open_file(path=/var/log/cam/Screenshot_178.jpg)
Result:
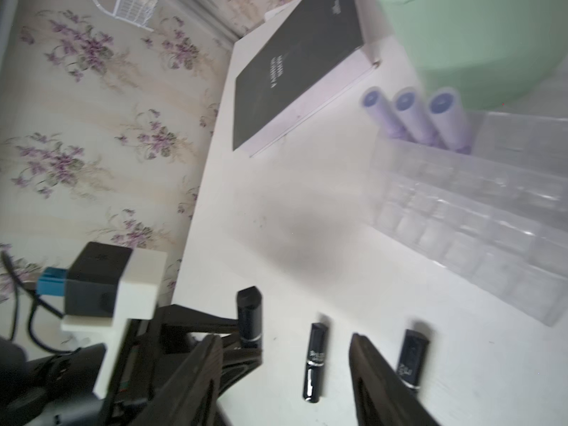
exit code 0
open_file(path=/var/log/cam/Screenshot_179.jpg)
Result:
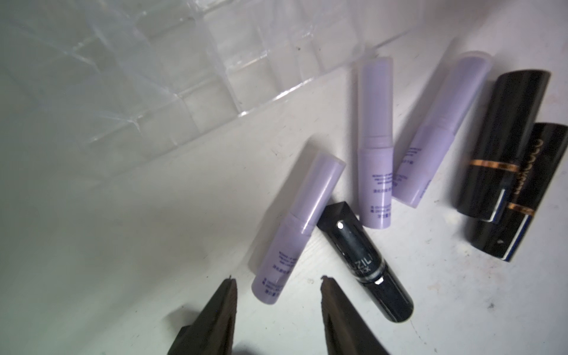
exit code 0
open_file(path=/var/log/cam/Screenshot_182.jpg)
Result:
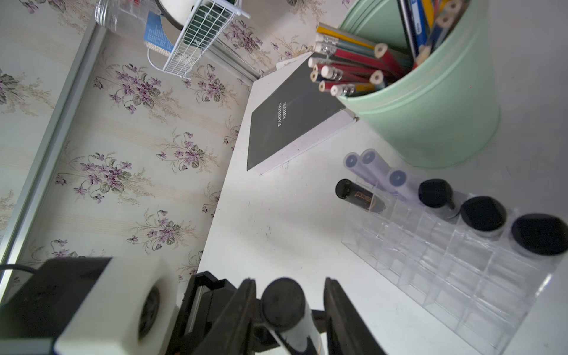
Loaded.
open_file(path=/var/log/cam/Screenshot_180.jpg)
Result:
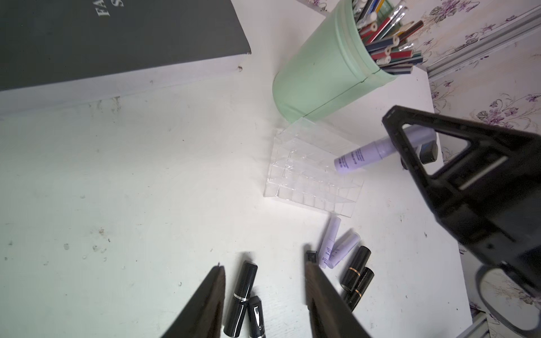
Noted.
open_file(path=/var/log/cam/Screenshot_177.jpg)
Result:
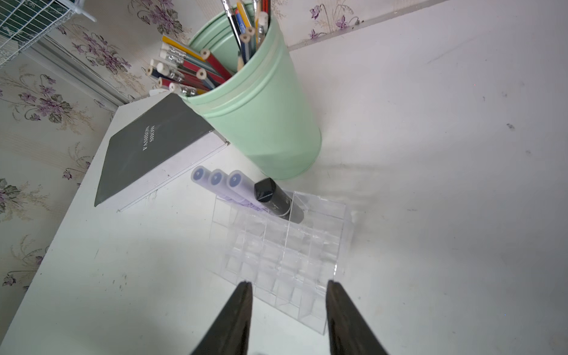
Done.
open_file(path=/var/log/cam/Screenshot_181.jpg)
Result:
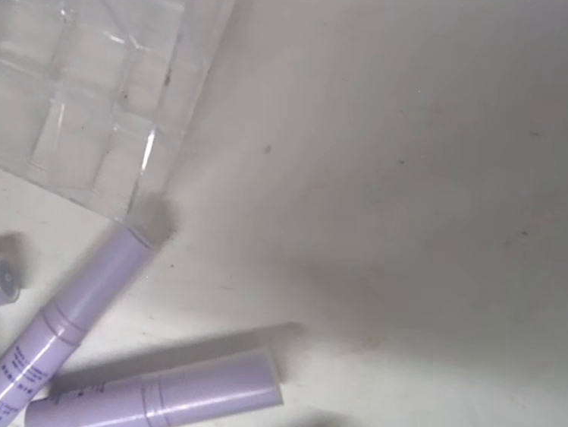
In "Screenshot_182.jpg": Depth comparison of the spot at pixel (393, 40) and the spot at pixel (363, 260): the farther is the spot at pixel (363, 260).
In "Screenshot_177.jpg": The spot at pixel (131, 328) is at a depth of 285 millimeters.
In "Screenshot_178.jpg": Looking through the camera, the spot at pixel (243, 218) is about 449 millimeters away.
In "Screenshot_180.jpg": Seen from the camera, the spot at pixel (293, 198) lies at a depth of 304 millimeters.
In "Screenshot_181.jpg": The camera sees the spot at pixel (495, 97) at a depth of 169 millimeters.
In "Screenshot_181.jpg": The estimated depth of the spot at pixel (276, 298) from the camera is 165 millimeters.
